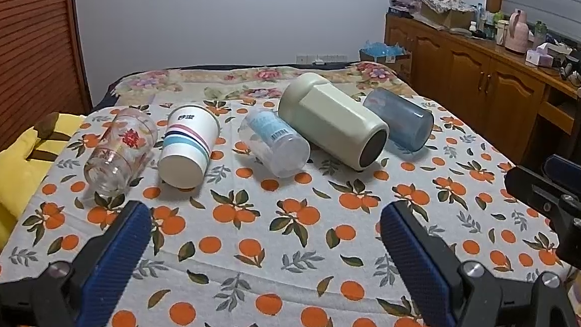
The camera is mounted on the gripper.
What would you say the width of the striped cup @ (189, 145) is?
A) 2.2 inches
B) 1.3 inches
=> A) 2.2 inches
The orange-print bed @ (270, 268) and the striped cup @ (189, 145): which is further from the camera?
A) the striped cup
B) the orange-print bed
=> A) the striped cup
